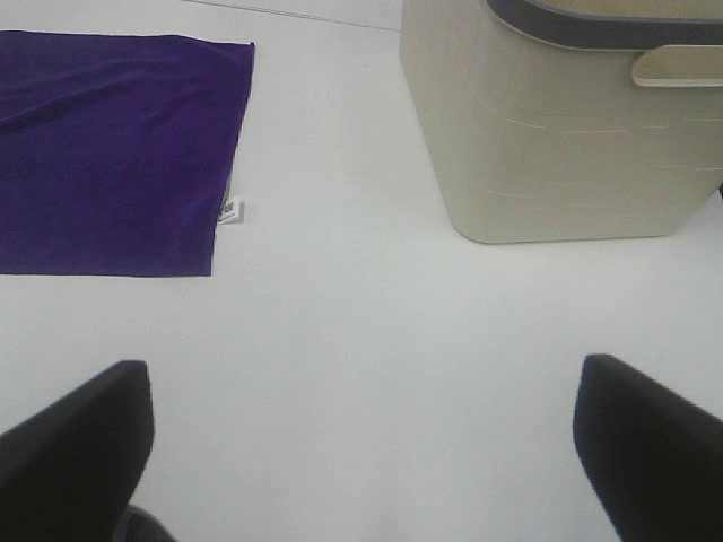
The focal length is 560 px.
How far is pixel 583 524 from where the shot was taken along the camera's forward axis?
1.115 ft

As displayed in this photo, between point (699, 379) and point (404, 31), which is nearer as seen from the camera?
point (699, 379)

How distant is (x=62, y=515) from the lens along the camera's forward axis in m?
0.087

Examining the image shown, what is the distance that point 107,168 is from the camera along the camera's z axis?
49.0cm

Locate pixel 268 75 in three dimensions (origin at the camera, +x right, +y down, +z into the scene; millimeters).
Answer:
(-99, -187, 602)

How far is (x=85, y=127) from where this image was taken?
517mm

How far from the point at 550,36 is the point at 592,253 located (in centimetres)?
21.8

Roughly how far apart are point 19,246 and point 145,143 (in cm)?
13.4

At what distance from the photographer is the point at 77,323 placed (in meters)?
0.399

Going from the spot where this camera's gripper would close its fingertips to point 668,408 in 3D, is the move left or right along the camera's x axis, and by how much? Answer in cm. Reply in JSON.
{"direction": "right", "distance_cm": 5.0}

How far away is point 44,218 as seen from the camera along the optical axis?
17.79 inches

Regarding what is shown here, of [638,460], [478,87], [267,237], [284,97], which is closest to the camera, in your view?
[638,460]

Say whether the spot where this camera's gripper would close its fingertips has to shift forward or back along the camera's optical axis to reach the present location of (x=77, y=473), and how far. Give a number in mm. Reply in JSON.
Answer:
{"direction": "back", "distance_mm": 29}

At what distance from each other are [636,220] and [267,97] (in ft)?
1.199

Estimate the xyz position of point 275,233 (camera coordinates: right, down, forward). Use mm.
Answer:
(-71, -15, 464)

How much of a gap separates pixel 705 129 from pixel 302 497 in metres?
0.360

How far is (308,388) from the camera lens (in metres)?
0.380

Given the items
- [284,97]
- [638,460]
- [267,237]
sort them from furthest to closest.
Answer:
1. [284,97]
2. [267,237]
3. [638,460]

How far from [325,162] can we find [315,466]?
0.912 feet

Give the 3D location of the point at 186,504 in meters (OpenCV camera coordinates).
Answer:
(-0.101, 0.146, 0.329)

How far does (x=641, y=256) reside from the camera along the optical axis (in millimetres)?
481

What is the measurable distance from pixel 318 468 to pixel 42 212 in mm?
301

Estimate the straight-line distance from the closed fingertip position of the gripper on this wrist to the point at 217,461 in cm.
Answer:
26.0

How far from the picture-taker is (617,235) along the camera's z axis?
0.488 meters

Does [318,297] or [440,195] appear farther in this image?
[440,195]

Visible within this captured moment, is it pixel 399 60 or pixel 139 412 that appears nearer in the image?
pixel 139 412

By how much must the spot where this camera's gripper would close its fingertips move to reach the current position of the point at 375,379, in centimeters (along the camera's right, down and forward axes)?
(0.9, 5.7, 26.8)
